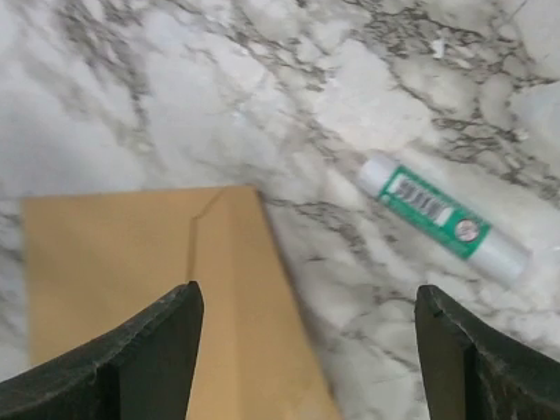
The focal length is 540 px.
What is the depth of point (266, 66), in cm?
26.0
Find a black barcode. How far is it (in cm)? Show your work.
Pixel: (415, 196)
Edge pixels: (394, 181), (447, 218)
Size in pixels = √((447 − 394)² + (218 − 181)²) = 65 px
True size ≈ 2.7 cm
Distance from the camera = focal length × true size ÷ size in pixels = 540 × 2.7 ÷ 65 = 22.4 cm
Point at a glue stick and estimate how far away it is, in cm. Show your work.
Pixel: (450, 223)
Edge pixels: (365, 164), (522, 272)
Size in pixels = √((522 − 365)² + (272 − 164)²) = 191 px
True size ≈ 8.1 cm
Distance from the camera = focal length × true size ÷ size in pixels = 540 × 8.1 ÷ 191 = 22.9 cm
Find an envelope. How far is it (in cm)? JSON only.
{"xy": [104, 252], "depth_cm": 27.0}
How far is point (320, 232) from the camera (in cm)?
25.7
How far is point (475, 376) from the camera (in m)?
0.089
